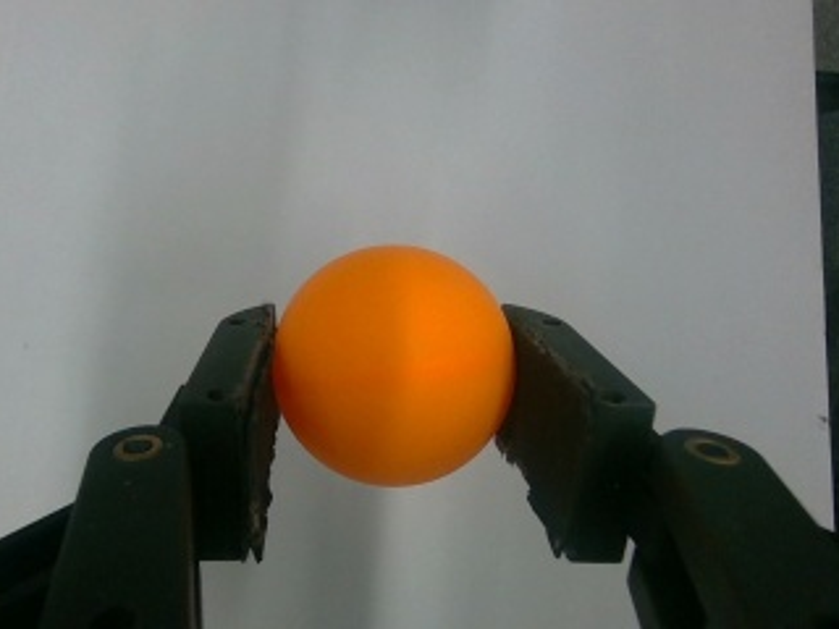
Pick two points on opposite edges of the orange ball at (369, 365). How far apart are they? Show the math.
Physical span: about 3.4 cm
Edge pixels: (273, 365), (512, 365)
Apparent span = 512 - 273 = 239 px
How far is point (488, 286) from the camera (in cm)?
18.6
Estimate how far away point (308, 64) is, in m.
0.20
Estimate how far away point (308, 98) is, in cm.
20.3
